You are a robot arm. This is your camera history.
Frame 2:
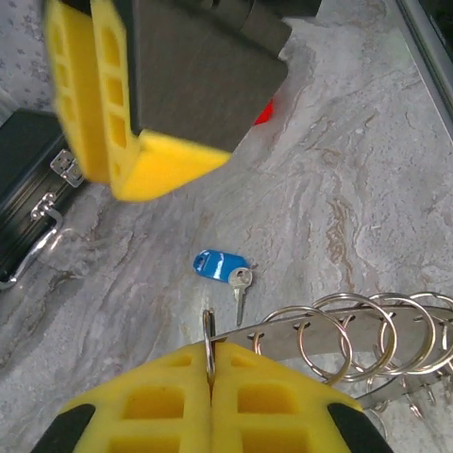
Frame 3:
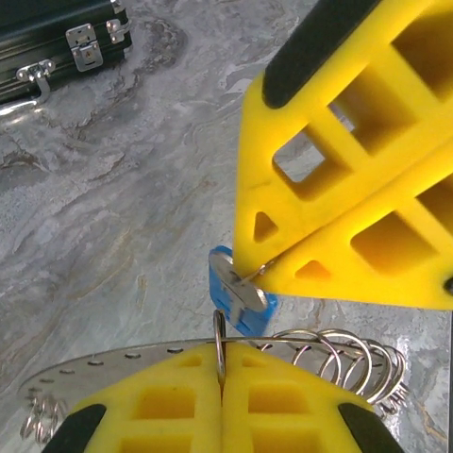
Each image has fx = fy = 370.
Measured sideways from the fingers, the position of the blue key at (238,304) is 0.2 in right.
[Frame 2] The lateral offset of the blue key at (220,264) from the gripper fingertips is 0.4 in right.
